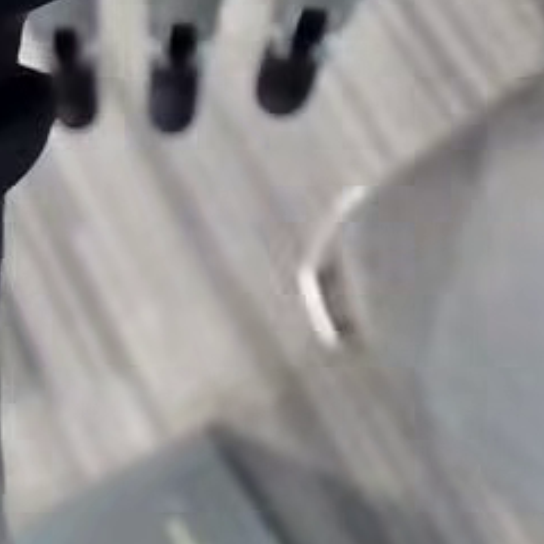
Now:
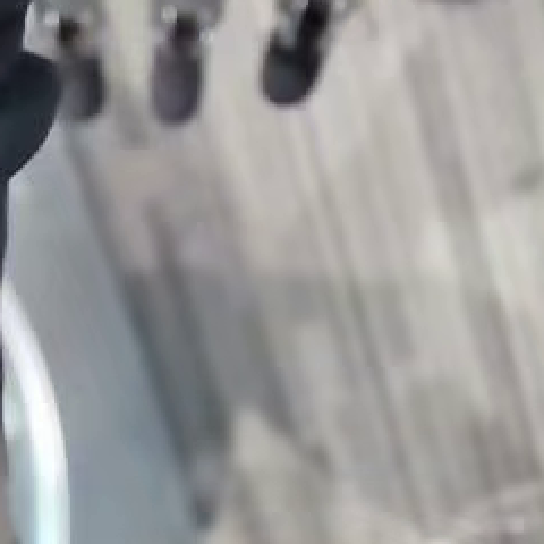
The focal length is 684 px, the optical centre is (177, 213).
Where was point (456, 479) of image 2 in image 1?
out of view
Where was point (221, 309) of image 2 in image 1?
out of view
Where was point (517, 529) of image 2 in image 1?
out of view
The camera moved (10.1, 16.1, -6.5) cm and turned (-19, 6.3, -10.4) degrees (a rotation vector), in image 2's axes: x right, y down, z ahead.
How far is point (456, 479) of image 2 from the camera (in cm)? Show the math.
Same point in image 1: out of view, so can't triangulate
Depth by eye ≈ 61.5 cm
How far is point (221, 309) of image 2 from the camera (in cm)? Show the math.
Same point in image 1: out of view, so can't triangulate
Depth by eye ≈ 66.4 cm
